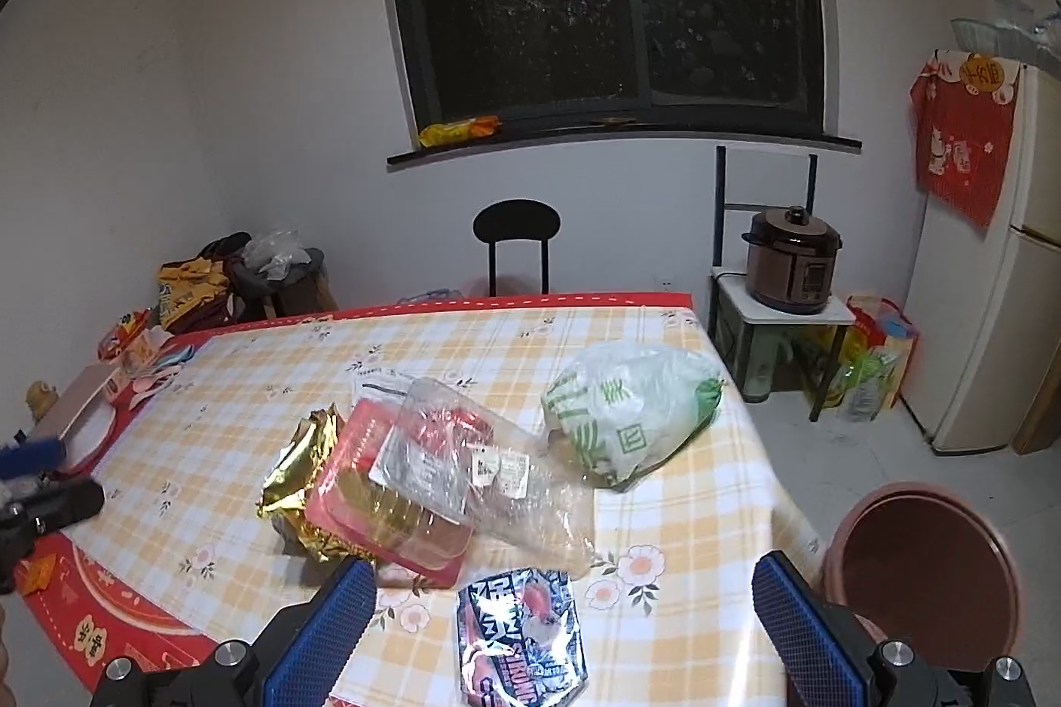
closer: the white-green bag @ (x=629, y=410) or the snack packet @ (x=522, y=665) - The snack packet
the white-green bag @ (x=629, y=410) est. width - 6.3 inches
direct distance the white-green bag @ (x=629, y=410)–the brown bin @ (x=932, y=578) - 17.8 inches
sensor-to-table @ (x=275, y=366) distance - 27.7 inches
